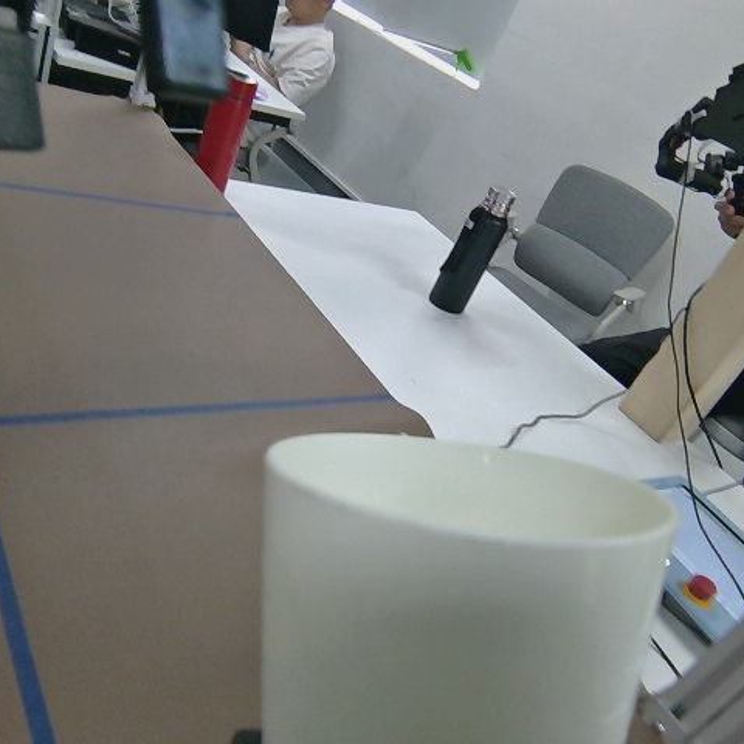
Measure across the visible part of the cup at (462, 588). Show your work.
True size ≈ 7.9 cm
Edges: (264, 588), (661, 588)
Apparent size = 661 - 264 = 397 px
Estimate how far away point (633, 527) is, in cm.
16.5
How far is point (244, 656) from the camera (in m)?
0.43
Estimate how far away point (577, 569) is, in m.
0.12
